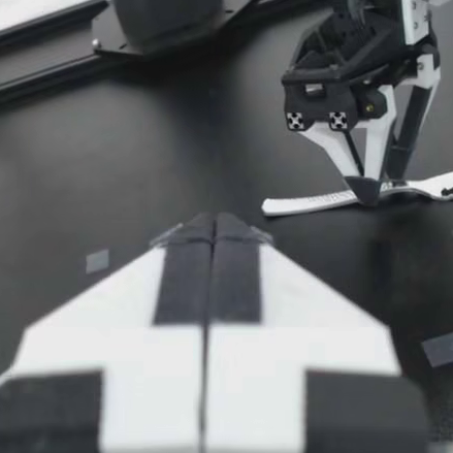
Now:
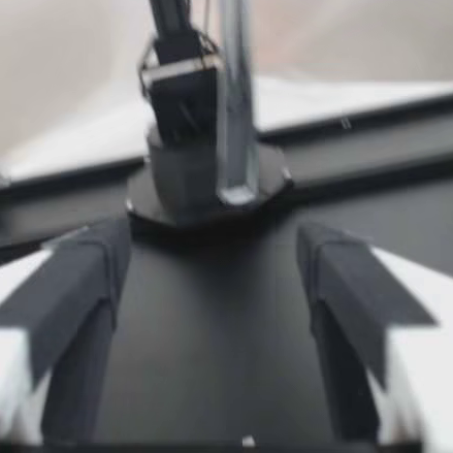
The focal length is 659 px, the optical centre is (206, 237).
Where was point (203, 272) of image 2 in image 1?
[175, 95]
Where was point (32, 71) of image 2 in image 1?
out of view
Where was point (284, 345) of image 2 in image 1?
[256, 147]
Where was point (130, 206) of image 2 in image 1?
[95, 43]
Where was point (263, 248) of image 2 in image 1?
[232, 65]
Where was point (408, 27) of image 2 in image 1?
out of view
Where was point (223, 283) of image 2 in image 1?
[194, 102]
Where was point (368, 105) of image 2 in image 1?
out of view
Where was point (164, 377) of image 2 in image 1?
[144, 190]
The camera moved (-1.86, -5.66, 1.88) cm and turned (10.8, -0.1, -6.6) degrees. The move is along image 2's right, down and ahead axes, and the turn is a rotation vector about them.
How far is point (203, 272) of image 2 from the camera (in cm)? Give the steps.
In image 1: (175, 95)
Lens distortion: small
Corrected for the turn = (175, 95) rotated by (-10.8, 0.1, 6.6) degrees = (186, 219)
Disparity in y = 219 − 272 = -53 px
Pixels from centre = 219 − 237 = -18 px
Depth = (focal length × move down − pixels from centre × move ahead) ÷ disparity = (659 × (-5.66) − (-18) × 1.88) ÷ (-53) = (-3729.94 − (-33.84)) ÷ (-53) = -3696.1 ÷ (-53) = 69.7 cm
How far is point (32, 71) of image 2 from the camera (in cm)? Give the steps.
In image 1: out of view, so can't triangulate
Depth ≈ 93.9 cm
